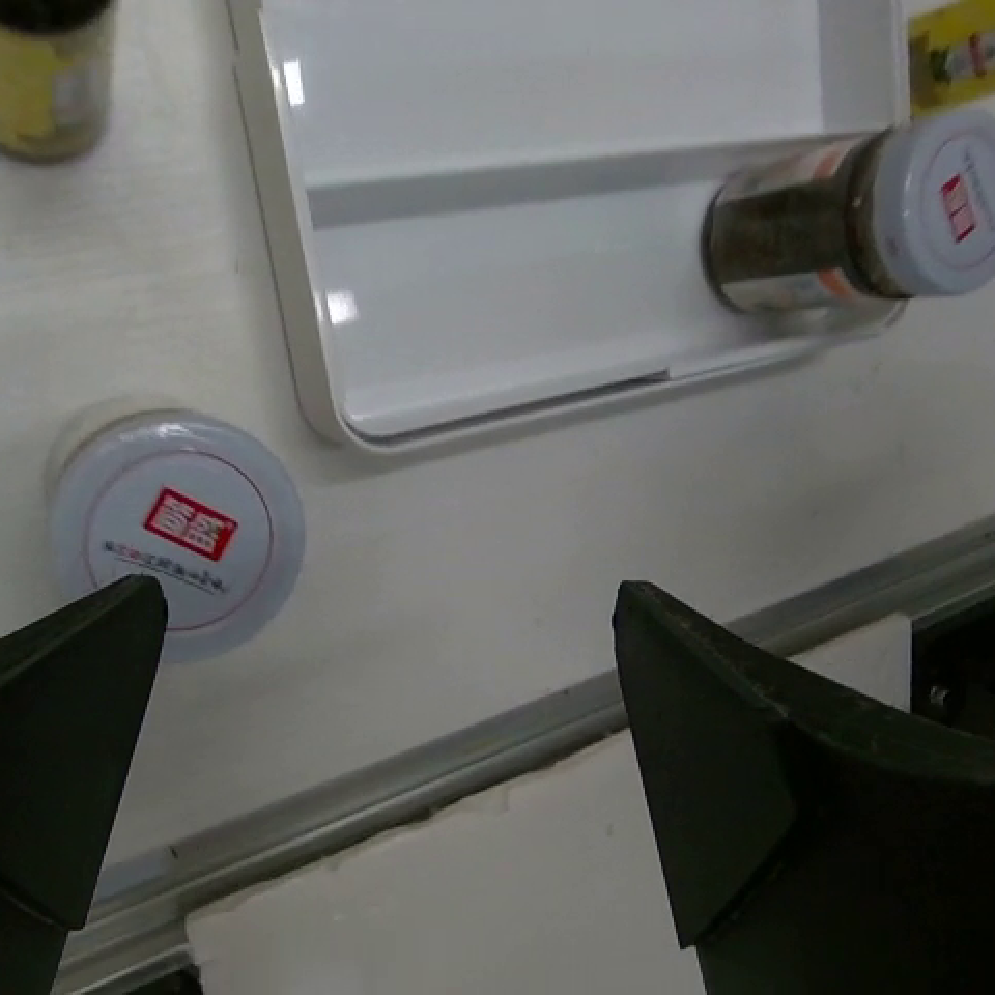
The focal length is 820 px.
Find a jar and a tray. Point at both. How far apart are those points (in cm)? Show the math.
Jar: pixel (900, 212), depth ≈ 26.2 cm
Tray: pixel (492, 175), depth ≈ 30.3 cm
Gap across the image ≈ 13.2 cm
Depth gap = 30.3 - 26.2 = 4.1 cm
Total distance = √(gap across the image² + depth gap²) = √(13.2² + 4.1²) = 13.8 cm
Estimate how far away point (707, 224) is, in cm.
35.1
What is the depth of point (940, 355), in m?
0.437
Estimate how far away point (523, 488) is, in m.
0.342
